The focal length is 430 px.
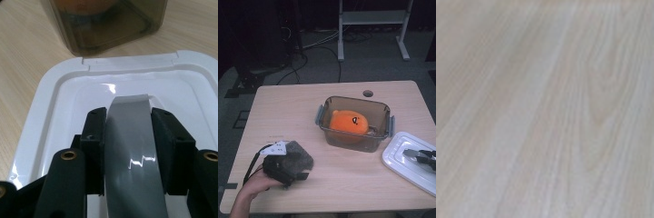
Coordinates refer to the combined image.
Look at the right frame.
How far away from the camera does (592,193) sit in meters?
0.230

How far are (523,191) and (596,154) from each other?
5.9 centimetres

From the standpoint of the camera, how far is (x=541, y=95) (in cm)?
27.2

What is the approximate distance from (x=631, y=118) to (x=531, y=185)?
0.335 ft

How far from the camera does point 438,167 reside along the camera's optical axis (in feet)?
0.649

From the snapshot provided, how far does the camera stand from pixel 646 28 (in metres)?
0.395

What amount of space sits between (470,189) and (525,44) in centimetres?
13.7

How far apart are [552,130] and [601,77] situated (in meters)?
0.077

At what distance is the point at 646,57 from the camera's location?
0.358m

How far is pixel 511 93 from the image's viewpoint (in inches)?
10.27

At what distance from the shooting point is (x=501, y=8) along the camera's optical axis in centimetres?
32.7

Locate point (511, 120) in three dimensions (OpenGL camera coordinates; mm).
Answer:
(-19, -7, -244)

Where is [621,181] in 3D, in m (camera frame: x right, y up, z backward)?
(0.040, -0.040, -0.246)

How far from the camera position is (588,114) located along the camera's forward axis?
10.90 inches

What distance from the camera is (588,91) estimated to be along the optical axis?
0.295 m

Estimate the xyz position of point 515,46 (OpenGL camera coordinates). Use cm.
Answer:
(-2.1, 4.2, -29.9)

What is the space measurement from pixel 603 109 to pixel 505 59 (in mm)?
70
